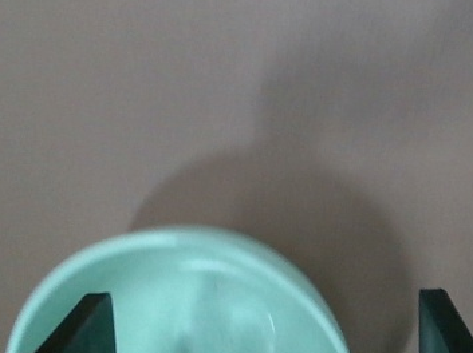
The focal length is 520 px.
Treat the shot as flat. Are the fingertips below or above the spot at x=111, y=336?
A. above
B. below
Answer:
A
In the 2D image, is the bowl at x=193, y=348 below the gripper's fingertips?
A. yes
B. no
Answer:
A
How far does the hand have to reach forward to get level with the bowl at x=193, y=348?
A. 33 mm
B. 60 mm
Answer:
B
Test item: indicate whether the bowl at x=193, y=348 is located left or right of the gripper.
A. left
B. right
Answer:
A
